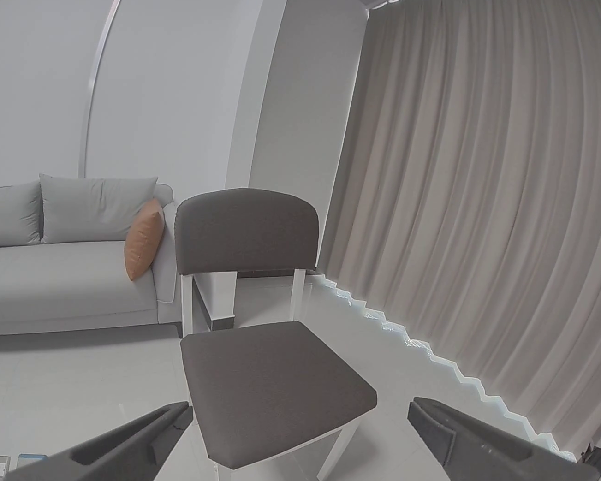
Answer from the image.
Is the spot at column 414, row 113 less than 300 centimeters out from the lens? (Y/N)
Y
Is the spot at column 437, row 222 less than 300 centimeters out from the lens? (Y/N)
Y
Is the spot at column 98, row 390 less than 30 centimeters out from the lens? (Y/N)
N
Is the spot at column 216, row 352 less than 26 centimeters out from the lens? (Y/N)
N
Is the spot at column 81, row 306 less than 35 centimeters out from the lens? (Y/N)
N
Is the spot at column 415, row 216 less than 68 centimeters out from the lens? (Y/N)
N
